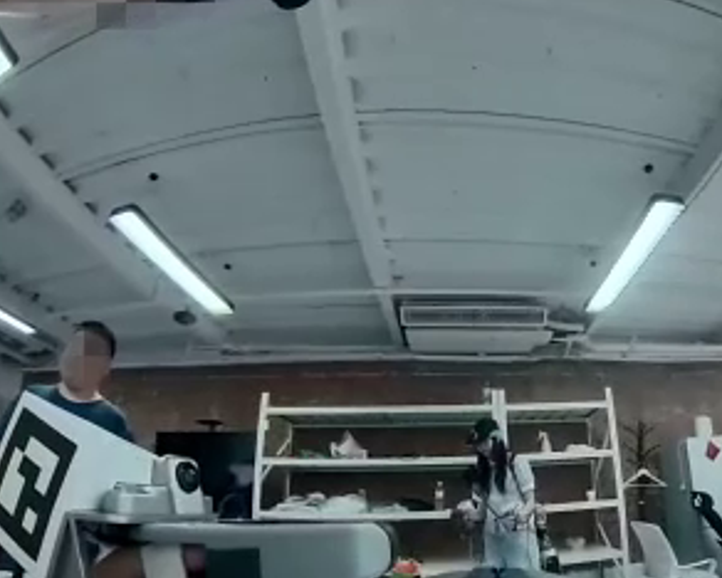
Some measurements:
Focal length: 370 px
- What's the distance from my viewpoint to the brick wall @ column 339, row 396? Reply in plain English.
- Measured from the camera, the brick wall @ column 339, row 396 is 380 cm away.
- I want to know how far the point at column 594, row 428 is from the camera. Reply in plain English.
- From the viewpoint of this photo, the point at column 594, row 428 is 289 cm away.
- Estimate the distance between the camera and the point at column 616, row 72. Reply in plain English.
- From the lens, the point at column 616, row 72 is about 143 cm away.
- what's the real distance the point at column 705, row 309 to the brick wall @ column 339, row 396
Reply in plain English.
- Going straight from the point at column 705, row 309 to the brick wall @ column 339, row 396 covers 395 cm.
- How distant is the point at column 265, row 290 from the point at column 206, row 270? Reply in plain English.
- The Euclidean distance from the point at column 206, row 270 to the point at column 265, row 290 measures 54 cm.
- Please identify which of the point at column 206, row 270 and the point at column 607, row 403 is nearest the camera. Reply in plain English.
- From the camera's viewpoint, the closer of the point at column 206, row 270 and the point at column 607, row 403 is the point at column 607, row 403.
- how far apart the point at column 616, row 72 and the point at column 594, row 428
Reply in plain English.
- The distance separating the point at column 616, row 72 and the point at column 594, row 428 is roughly 299 cm.
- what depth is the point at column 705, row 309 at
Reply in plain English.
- The point at column 705, row 309 lies at roughly 277 cm from the camera.
